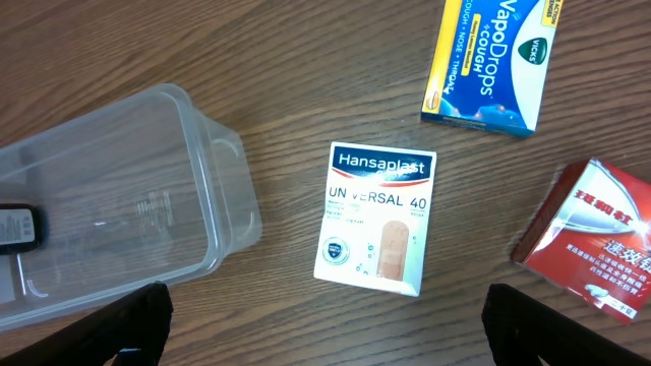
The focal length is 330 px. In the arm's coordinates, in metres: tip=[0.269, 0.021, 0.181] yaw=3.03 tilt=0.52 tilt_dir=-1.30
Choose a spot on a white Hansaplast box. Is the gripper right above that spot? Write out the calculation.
White Hansaplast box: pixel (376, 218)
Where the gripper would land: (367, 239)
Offset right in the image: about 0.007 m
Offset up in the image: about 0.016 m
Image right, in the arm's axes = (cos(yaw), sin(yaw)) = (cos(3.03), sin(3.03)) = (-0.994, 0.111)
Image up, in the arm's axes = (-sin(yaw), cos(yaw)) = (-0.111, -0.994)
Move = offset right * image right + offset up * image up = 0.007 * (-0.994, 0.111) + 0.016 * (-0.111, -0.994) = (-0.009, -0.015) m
Goal = tip + move = (0.269, 0.021) + (-0.009, -0.015) = (0.260, 0.006) m
Length of the move = sqrt((-0.009)^2 + (-0.015)^2) = 0.017 m
Lined up (within 0.02 m)? 0.017 < 0.02, so yes
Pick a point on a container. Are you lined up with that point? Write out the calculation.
Container: pixel (219, 204)
Where the gripper would land: (367, 239)
Offset right in the image: about -0.091 m
Offset up in the image: about 0.026 m
Image right, in the arm's axes = (cos(yaw), sin(yaw)) = (cos(3.03), sin(3.03)) = (-0.994, 0.111)
Image up, in the arm's axes = (-sin(yaw), cos(yaw)) = (-0.111, -0.994)
Move = offset right * image right + offset up * image up = -0.091 * (-0.994, 0.111) + 0.026 * (-0.111, -0.994) = (0.088, -0.036) m
Goal = tip + move = (0.269, 0.021) + (0.088, -0.036) = (0.357, -0.015) m
Length of the move = sqrt(0.088^2 + (-0.036)^2) = 0.095 m
Lined up (within 0.02 m)? 0.095 >= 0.02, so no
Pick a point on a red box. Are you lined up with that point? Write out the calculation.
Red box: pixel (595, 239)
Where the gripper would land: (367, 239)
Offset right in the image: about 0.150 m
Offset up in the image: about 0.005 m
Image right, in the arm's axes = (cos(yaw), sin(yaw)) = (cos(3.03), sin(3.03)) = (-0.994, 0.111)
Image up, in the arm's axes = (-sin(yaw), cos(yaw)) = (-0.111, -0.994)
Move = offset right * image right + offset up * image up = 0.150 * (-0.994, 0.111) + 0.005 * (-0.111, -0.994) = (-0.150, 0.012) m
Goal = tip + move = (0.269, 0.021) + (-0.150, 0.012) = (0.119, 0.033) m
Length of the move = sqrt((-0.150)^2 + 0.012^2) = 0.150 m
Lined up (within 0.02 m)? 0.150 >= 0.02, so no
